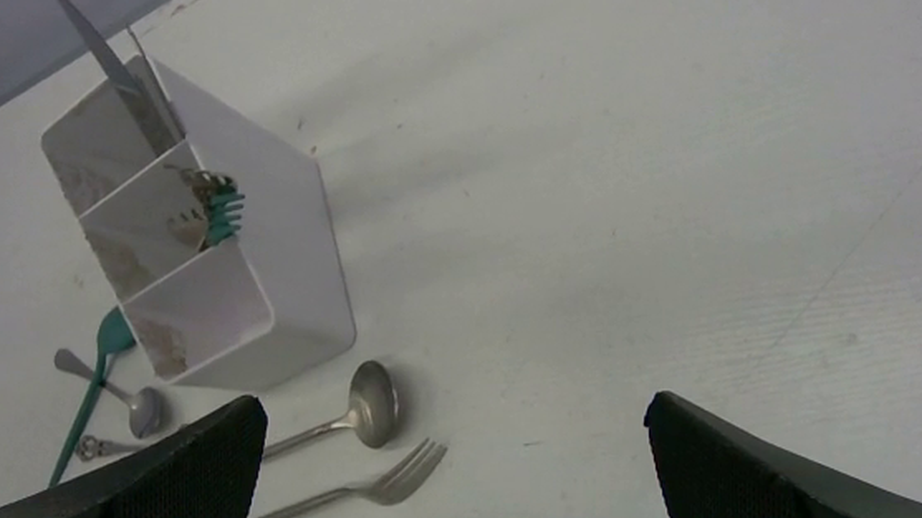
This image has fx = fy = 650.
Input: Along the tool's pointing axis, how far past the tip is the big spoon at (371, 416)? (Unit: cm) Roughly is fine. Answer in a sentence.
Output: Projected onto the approach axis, the distance from the fingertips to the big spoon at (371, 416) comes to 10 centimetres.
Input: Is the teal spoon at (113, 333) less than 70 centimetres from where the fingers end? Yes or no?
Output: Yes.
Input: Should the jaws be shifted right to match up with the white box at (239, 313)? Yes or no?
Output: No.
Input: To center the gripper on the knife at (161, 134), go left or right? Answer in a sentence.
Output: With respect to the fingers, the knife at (161, 134) is located on the left.
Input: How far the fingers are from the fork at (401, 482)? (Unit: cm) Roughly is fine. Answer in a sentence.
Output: The gap from the gripper tips to the fork at (401, 482) is around 23 centimetres.
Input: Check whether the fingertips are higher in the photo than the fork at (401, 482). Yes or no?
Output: Yes.
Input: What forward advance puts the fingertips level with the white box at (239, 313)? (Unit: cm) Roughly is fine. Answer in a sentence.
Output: For the fingertips to be even with the white box at (239, 313), the arm must advance 17 centimetres.
